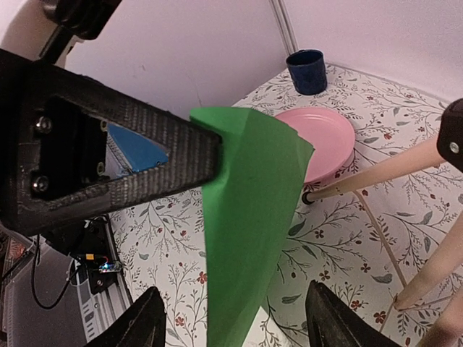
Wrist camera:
Question: Which way should the camera turn, right or left, for the round pink disc to still be visible after whatever is at the centre of the current view has left the frame?
Answer: right

Question: From the camera's own point of view, is the round pink disc toward its right or left?
Answer: right

